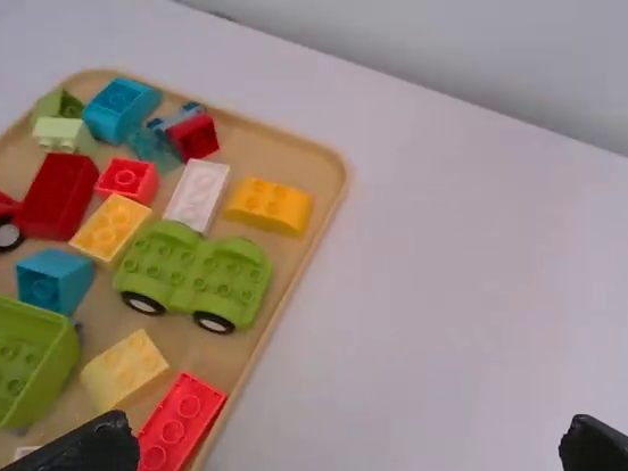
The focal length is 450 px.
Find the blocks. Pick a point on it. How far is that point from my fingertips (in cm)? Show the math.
Where the fingertips would meet: at (347, 438), depth: about 9.5 cm
Blocks: at (181, 428), depth: about 25.6 cm
Ahead = object depth - fingertip depth = 25.6 - 9.5 = 16.1 cm
Right of the fingertips: about -9.6 cm
Down from the fingertips: about 5.3 cm
Straight-line distance = sqrt(ahead^2 + right^2 + down^2) = sqrt(16.1^2 + (-9.6)^2 + 5.3^2) = 19.5 cm
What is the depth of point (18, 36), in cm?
42.2
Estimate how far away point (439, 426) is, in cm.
28.1
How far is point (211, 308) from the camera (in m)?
0.273
